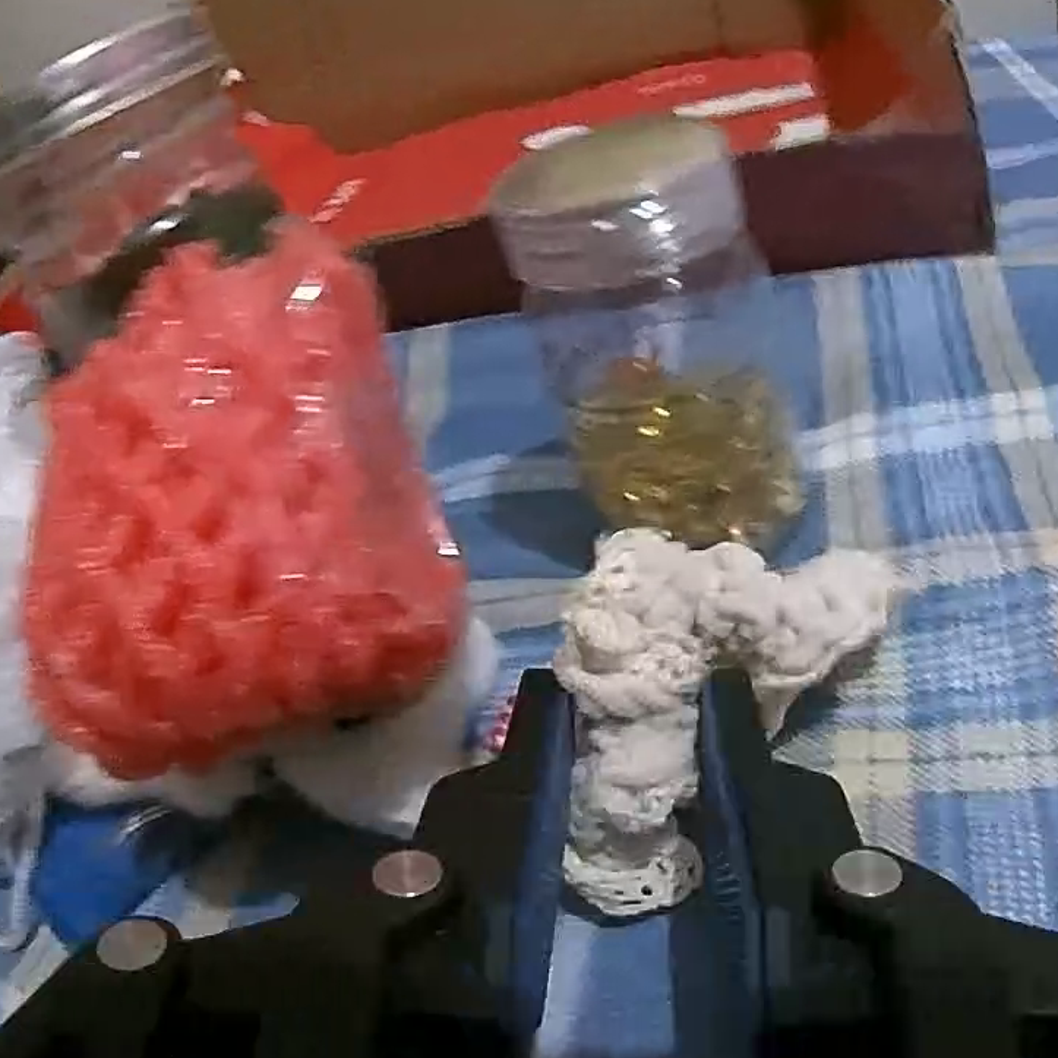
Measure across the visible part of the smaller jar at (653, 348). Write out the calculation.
True span ~ 4.0 cm
Edges: (550, 384), (773, 308)
Apparent span = sqrt((773 - 550)**2 + (384 - 308)**2) = 236 px
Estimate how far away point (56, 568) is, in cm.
9.1
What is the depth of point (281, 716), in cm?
9.7
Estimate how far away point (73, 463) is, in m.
0.10
